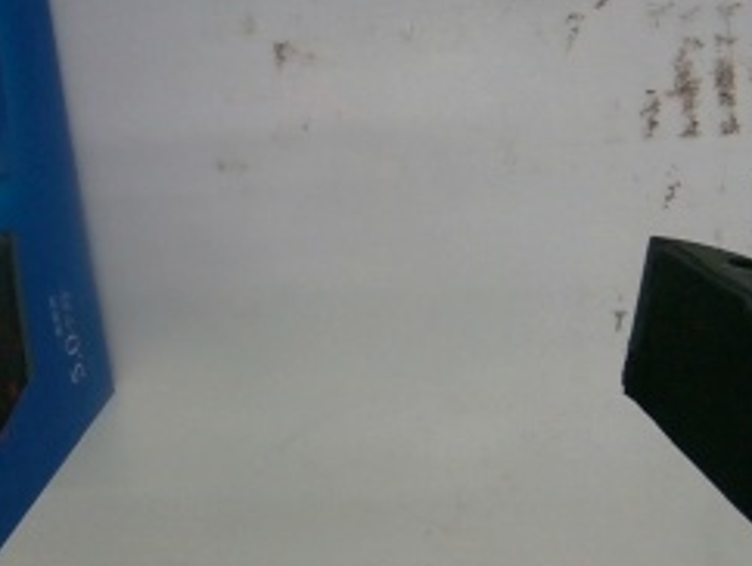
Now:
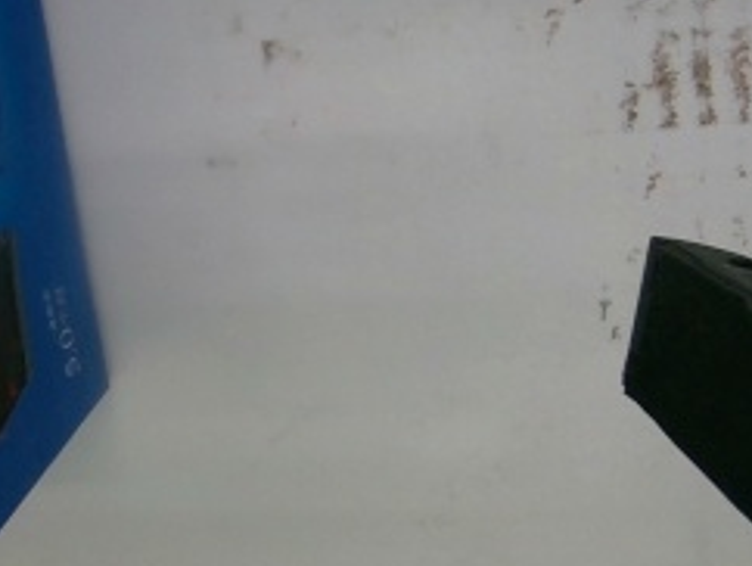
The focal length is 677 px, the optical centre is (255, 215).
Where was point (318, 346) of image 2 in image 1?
[327, 353]
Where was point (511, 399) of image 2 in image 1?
[522, 409]
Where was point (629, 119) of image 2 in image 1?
[649, 127]
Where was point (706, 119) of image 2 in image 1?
[729, 128]
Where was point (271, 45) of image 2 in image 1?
[284, 47]
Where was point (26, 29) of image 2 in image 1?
[33, 28]
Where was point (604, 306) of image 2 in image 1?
[619, 316]
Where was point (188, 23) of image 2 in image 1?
[198, 23]
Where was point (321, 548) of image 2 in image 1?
[327, 555]
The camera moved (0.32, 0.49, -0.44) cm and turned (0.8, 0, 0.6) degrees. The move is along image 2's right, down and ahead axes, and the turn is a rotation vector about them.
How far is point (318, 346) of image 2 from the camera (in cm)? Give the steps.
Same point in image 1: (327, 353)
Lens distortion: small
With the camera's turn undone = (327, 353) rotated by (-0.8, 0, -0.6) degrees = (329, 362)
Disparity in y = 362 - 346 = 16 px
Pixels from centre = 362 - 215 = 147 px
Depth = (focal length × move down - pixels from centre × move ahead) / disparity = (677 × 0.49 - 147 × (-0.44)) / 16 = (331.73 - (-64.68)) / 16 = 396.41 / 16 = 24.8 cm
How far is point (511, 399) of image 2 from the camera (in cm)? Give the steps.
Same point in image 1: (522, 409)
Lens distortion: small
With the camera's turn undone = (522, 409) rotated by (-0.8, 0, -0.6) degrees = (525, 416)
Disparity in y = 416 - 399 = 17 px
Pixels from centre = 416 - 215 = 201 px
Depth = (focal length × move down - pixels from centre × move ahead) / disparity = (677 × 0.49 - 201 × (-0.44)) / 17 = (331.73 - (-88.44)) / 17 = 420.17 / 17 = 24.7 cm
